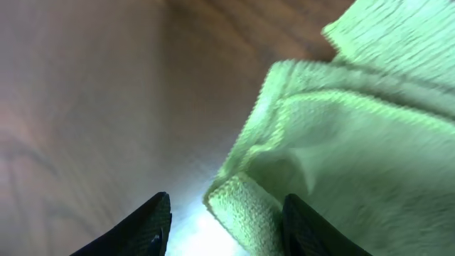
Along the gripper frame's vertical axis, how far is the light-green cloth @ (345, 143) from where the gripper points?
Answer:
Up by 0.8 inches
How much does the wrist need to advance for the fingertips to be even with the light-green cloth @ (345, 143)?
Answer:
Around 0.9 inches
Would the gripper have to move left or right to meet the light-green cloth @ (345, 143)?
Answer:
Right
